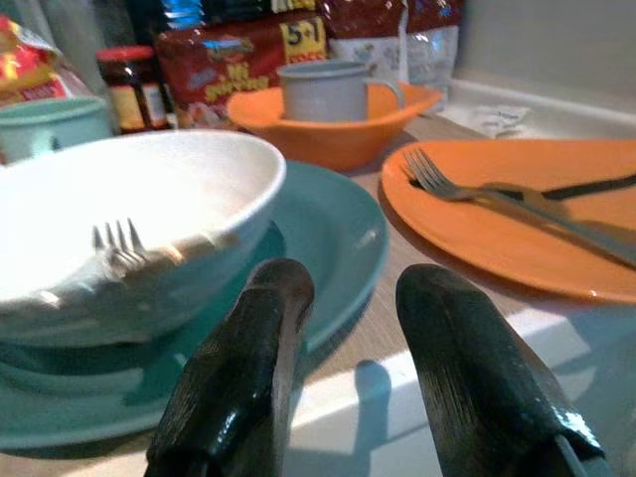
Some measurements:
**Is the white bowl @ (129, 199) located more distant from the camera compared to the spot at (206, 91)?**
no

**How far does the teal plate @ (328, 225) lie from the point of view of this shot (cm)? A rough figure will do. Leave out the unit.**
23

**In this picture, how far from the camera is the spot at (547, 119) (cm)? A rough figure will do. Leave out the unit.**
39

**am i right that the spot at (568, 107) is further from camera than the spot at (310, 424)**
yes

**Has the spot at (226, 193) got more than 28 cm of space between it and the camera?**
no

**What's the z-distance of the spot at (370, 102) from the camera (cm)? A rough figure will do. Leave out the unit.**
37

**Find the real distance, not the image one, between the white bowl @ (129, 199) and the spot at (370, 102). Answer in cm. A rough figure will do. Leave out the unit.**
23

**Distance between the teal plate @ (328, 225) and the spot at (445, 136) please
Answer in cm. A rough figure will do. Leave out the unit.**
23

